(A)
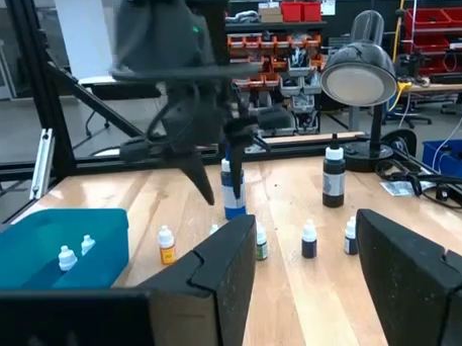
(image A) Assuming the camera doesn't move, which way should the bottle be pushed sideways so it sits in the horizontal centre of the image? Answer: left
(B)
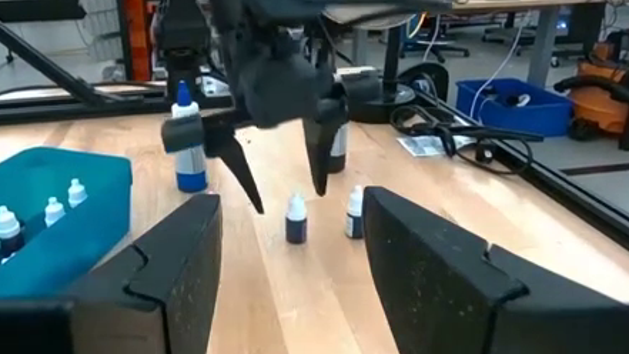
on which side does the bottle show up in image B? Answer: left
